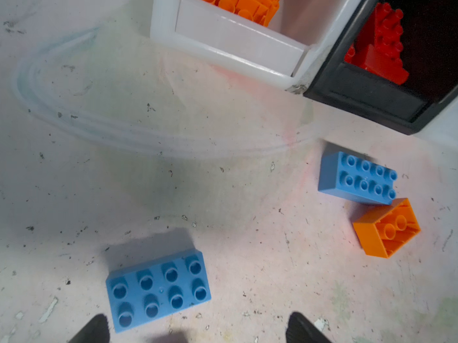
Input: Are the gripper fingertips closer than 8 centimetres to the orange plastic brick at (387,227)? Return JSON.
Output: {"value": false}
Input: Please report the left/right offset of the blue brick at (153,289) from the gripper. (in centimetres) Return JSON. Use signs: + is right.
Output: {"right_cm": -2.7}
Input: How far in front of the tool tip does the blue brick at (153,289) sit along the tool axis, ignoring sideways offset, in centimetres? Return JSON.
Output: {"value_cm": 3.4}
